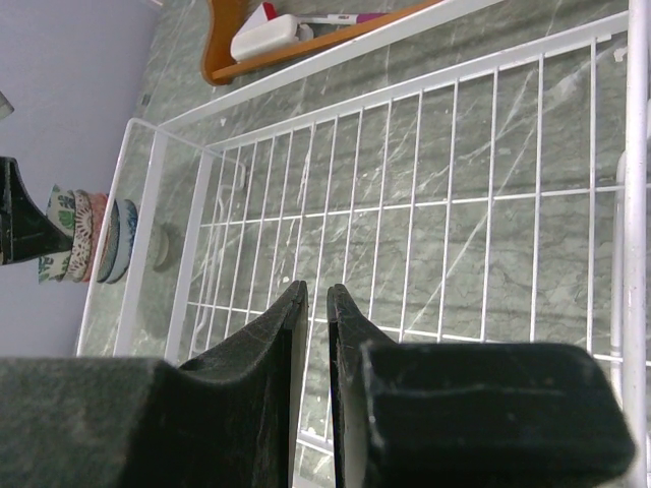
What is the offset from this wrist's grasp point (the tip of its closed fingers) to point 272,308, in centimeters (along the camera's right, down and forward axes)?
(-1.4, 0.2, -3.6)

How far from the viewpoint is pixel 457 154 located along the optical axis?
307 mm

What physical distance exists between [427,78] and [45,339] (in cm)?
79.2

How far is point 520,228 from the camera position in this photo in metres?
0.267

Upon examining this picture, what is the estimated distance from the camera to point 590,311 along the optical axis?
232 millimetres

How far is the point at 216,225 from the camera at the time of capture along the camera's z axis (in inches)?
19.60

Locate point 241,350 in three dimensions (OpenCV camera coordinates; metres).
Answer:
(-0.019, 0.023, 0.084)

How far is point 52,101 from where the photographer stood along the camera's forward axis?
685 millimetres

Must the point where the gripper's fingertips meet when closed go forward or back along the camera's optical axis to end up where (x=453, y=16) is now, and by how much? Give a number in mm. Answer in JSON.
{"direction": "forward", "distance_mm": 66}

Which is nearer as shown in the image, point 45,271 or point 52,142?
point 45,271

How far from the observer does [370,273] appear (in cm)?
33.8

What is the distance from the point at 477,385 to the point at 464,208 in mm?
280

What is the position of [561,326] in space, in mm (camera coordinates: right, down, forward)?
(139, 52, 241)

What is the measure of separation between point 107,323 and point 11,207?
346mm

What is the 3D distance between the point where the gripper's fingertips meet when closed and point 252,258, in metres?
0.304

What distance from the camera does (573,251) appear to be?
9.64 inches

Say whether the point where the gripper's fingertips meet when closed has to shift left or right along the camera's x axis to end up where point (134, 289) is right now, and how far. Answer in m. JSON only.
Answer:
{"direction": "left", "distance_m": 0.189}

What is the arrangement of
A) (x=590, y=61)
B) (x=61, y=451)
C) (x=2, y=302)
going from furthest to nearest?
(x=2, y=302) → (x=590, y=61) → (x=61, y=451)

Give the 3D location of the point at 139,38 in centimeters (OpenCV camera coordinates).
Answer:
(-37.8, -39.7, 77.4)

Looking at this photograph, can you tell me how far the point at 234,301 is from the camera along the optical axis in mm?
450

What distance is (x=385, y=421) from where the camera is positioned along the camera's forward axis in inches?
1.18

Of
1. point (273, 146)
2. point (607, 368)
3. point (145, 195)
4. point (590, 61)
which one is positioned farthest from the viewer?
point (273, 146)

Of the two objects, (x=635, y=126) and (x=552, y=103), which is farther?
(x=552, y=103)

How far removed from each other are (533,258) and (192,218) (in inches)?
13.27

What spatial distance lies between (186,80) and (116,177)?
32.5 centimetres

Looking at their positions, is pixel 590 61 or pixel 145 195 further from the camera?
pixel 145 195

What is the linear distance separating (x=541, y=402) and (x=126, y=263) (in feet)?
1.795
